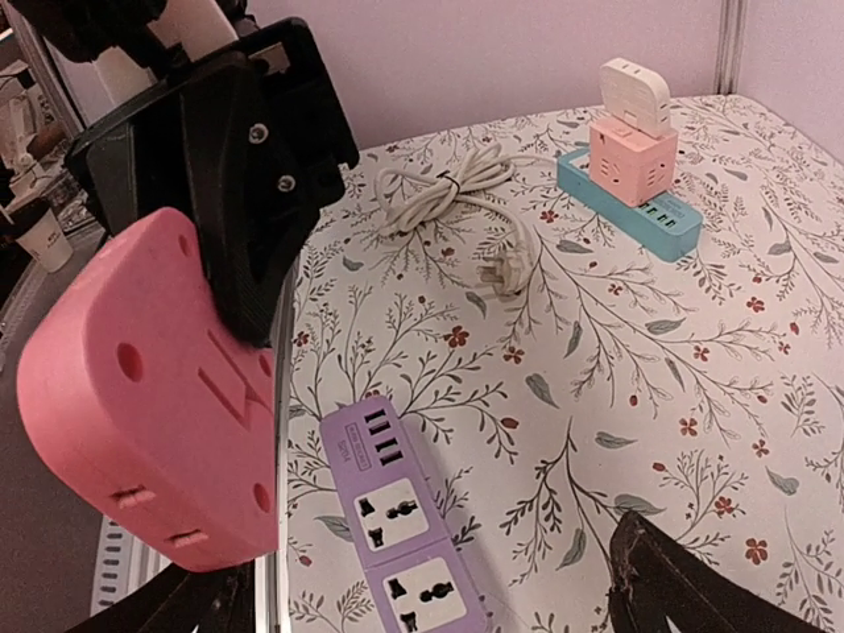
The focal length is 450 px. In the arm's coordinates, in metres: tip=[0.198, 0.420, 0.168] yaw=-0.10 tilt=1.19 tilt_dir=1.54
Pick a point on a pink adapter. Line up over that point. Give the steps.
Pink adapter: pixel (148, 408)
Where the gripper would land: (477, 603)
Gap right in the picture ≈ -0.028 m
Gap up in the picture ≈ 0.002 m
Picture right, in the arm's axes = (cos(yaw), sin(yaw)) = (cos(-0.10), sin(-0.10)) = (0.995, -0.100)
Picture up, in the arm's axes = (-sin(yaw), cos(yaw)) = (0.100, 0.995)
Move = gap right × picture right + gap up × picture up = -0.028 × (0.995, -0.100) + 0.002 × (0.100, 0.995) = (-0.028, 0.005) m
Target = tip + move = (0.198, 0.420) + (-0.028, 0.005) = (0.170, 0.425) m
Length of the move = √((-0.028)² + 0.005²) = 0.028 m
Lined up before moving (within 0.02 m)? 0.028 ≥ 0.02, so no
